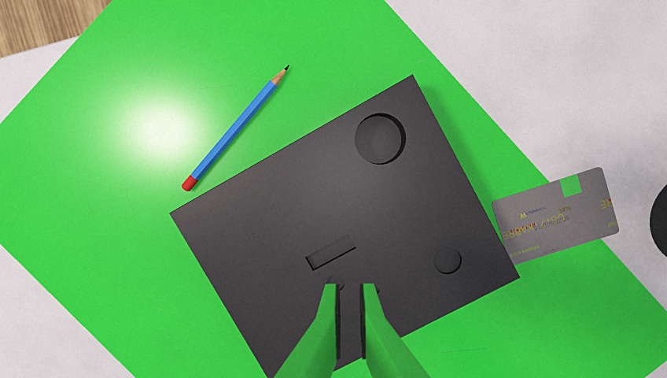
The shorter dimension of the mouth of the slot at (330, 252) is 11 mm.
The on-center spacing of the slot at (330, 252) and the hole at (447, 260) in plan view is 80 mm.
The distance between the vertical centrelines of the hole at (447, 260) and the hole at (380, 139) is 95 mm.
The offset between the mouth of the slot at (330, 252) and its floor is 5 mm.
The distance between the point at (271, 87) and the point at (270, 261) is 128 mm.
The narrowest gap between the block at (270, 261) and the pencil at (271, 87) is 10 mm.
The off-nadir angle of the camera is 6°.
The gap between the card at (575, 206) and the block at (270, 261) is 8 mm.
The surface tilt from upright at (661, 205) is 6°.
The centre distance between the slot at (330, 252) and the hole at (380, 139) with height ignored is 85 mm.
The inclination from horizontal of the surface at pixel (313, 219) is 0°.
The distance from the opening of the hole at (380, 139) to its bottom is 23 mm.
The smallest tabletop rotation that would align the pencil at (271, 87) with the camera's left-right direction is 48°.
